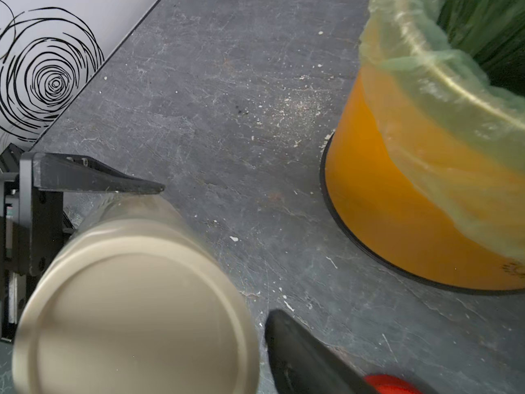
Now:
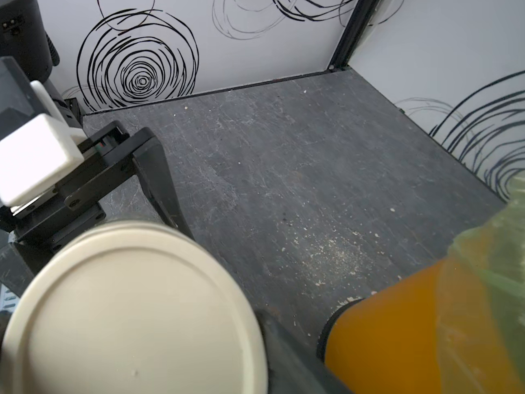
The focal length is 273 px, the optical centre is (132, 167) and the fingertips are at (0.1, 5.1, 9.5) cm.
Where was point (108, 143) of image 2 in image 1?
[13, 200]
